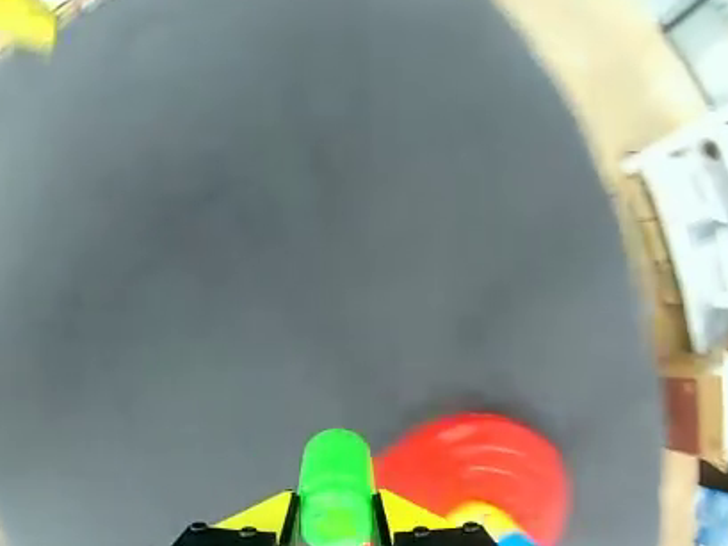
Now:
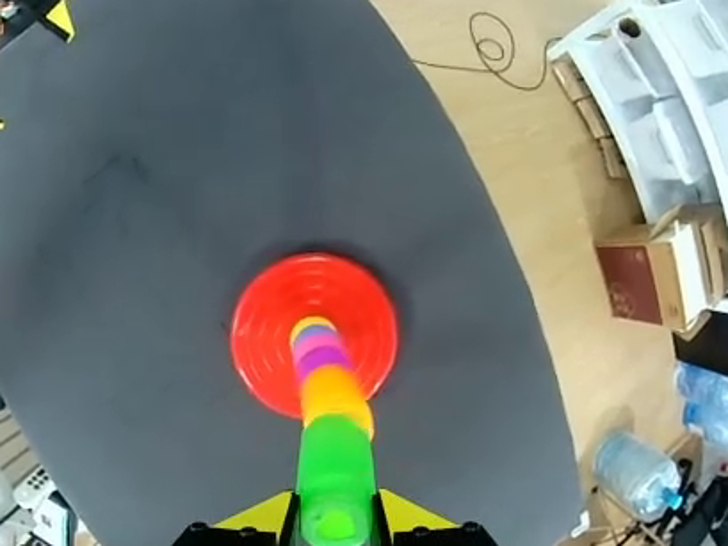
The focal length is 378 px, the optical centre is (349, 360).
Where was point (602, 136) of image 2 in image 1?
[662, 259]
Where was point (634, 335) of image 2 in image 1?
[669, 465]
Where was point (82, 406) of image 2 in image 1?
[94, 537]
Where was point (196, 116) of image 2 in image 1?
[345, 163]
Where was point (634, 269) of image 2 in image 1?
[682, 401]
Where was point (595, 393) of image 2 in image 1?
hidden
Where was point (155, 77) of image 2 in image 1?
[287, 89]
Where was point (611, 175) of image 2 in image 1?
[665, 300]
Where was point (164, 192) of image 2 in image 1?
[280, 266]
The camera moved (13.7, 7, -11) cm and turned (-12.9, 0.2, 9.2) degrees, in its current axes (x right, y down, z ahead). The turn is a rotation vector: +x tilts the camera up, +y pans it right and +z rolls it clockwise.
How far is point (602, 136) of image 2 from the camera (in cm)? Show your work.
In image 1: (662, 259)
Lens distortion: too large to triangulate
Depth by eye ≈ 105.6 cm
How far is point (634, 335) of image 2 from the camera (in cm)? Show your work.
In image 1: (669, 465)
Lens distortion: too large to triangulate
Depth by eye ≈ 128.5 cm
